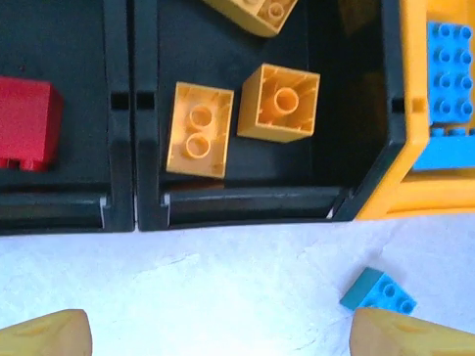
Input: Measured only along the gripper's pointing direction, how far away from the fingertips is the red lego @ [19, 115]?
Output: 4.4in
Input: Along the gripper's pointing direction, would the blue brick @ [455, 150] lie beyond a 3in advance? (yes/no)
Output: yes
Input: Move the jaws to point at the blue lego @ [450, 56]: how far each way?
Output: right 5.8in; up 1.6in
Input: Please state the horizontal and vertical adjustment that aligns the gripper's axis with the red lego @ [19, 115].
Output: left 3.8in; up 0.9in
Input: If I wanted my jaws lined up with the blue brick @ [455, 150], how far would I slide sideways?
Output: right 5.6in
